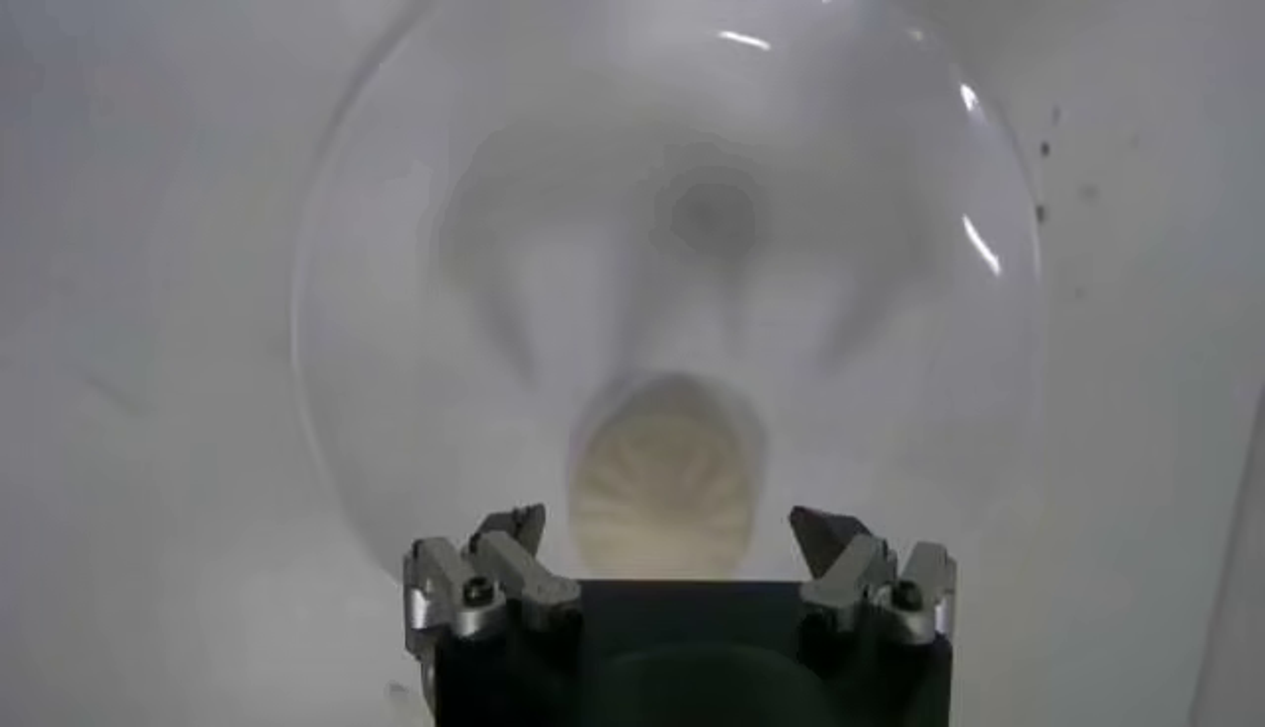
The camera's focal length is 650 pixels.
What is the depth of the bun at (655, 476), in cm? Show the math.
Actual size ≈ 8.8 cm
Endpoints: (570, 476), (759, 476)
Apparent size = 759 - 570 = 189 px
Distance = focal length · actual size / apparent size = 650 · 8.8 / 189 = 30.3 cm
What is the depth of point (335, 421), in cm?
26.5
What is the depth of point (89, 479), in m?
0.264
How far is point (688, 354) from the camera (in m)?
0.290
